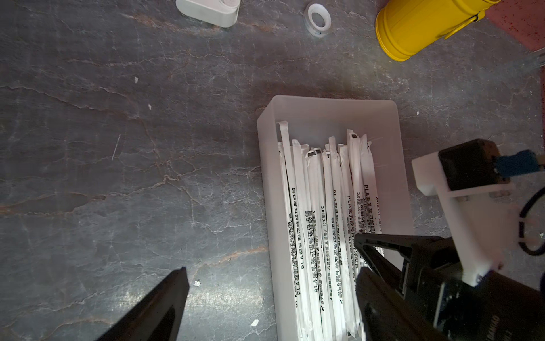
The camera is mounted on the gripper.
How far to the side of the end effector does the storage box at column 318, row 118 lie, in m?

Best guess: 0.063 meters right.

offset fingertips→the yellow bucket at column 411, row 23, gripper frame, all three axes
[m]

Head 0.209 meters right, 0.141 meters up and 0.279 meters forward.

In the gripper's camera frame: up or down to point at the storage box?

In the picture, up.

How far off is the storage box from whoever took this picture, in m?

Roughly 0.247 meters from the viewpoint.

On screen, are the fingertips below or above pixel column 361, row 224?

In the image, the fingertips are below pixel column 361, row 224.

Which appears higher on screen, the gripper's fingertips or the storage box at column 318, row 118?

The storage box at column 318, row 118 is higher in the picture.

